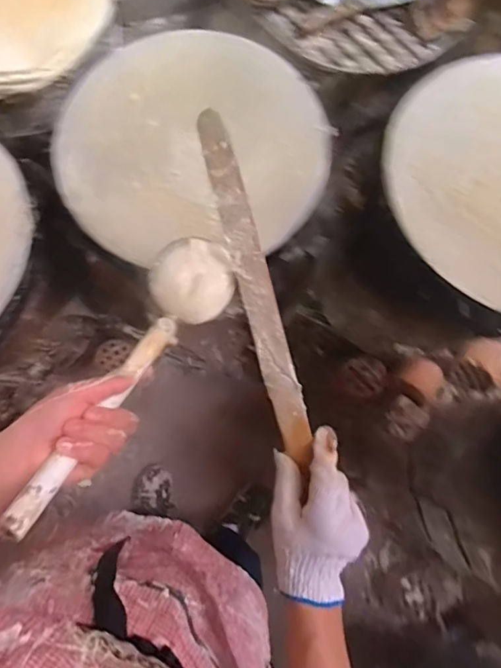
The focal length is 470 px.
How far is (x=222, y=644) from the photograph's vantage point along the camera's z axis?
533 millimetres

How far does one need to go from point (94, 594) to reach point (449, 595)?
3.663 ft

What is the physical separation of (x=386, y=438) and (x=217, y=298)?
0.970 meters

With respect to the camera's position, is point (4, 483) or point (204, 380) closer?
point (4, 483)

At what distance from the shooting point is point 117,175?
0.590 m

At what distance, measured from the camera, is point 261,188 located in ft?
2.054

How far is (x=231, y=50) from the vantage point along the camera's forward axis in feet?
1.990

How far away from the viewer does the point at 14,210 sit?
576mm

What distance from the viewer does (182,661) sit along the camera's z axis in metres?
0.450

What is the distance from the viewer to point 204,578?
0.633 meters

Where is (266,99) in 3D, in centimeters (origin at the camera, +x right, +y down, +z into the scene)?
(2.3, -33.0, 62.5)

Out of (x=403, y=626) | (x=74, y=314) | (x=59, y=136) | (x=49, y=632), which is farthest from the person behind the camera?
(x=403, y=626)

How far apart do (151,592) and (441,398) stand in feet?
2.885

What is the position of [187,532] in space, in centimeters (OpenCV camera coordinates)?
(-10.6, 31.8, 79.7)

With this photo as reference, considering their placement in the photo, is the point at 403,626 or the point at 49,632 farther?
the point at 403,626

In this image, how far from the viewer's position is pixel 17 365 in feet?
2.608

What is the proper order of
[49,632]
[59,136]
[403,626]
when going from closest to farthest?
[49,632] → [59,136] → [403,626]

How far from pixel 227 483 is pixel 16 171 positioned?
0.957m

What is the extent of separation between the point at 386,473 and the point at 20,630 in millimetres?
1148

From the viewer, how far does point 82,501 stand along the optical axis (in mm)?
1238

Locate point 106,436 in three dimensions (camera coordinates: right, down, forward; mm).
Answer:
(-114, 80, 371)

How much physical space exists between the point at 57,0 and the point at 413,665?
1.404 m

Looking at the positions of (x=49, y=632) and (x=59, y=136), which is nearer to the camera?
(x=49, y=632)
